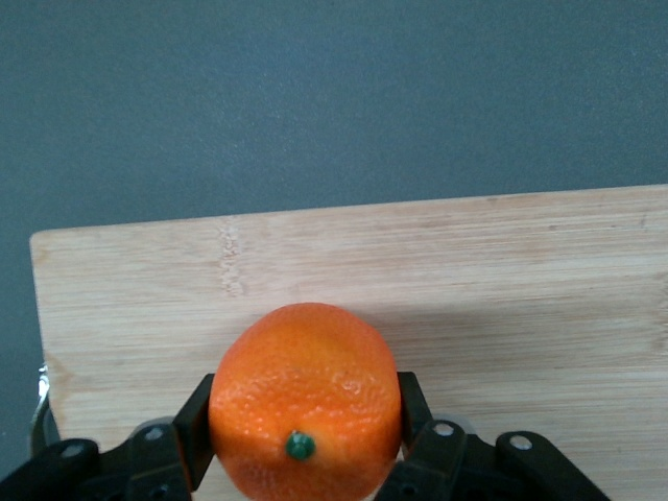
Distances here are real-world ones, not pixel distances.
Operator: Can you measure the point at (121, 340) to the point at (619, 171)? Round it.
Robot: 23 cm.
Operator: Please tell me the depth of the orange at (305, 398) as seen from the camera. Round it.
Robot: 12 cm.
Operator: Camera-to-point at (73, 199) range? Round it.
Robot: 19 cm.
Operator: Is distance camera to the point at (620, 88) smaller than 10 cm? (Y/N)
Robot: N.
Operator: How far is the orange at (305, 398) away from the point at (73, 199)? Round it.
Robot: 15 cm.
Operator: Is the point at (278, 121) less than 8.2 cm away from where the picture was taken? (Y/N)
Robot: N.
